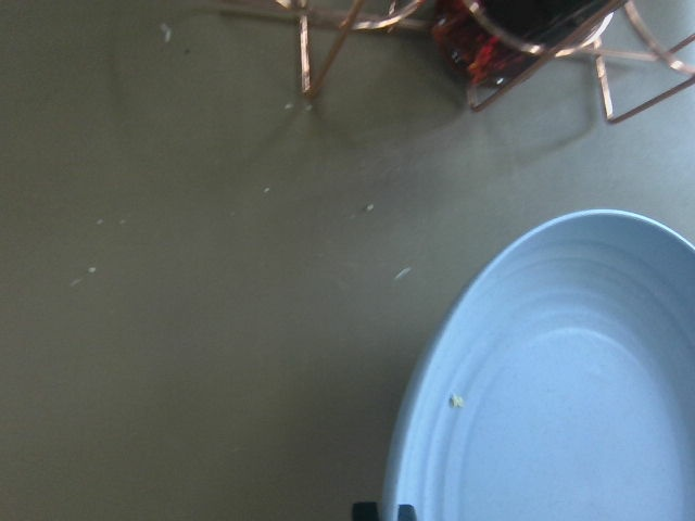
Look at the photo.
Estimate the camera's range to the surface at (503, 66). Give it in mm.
237 millimeters.
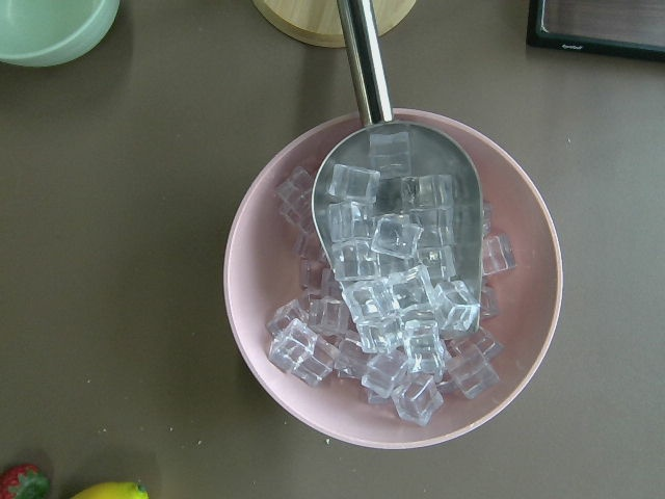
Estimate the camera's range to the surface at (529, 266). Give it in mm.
311 millimeters.
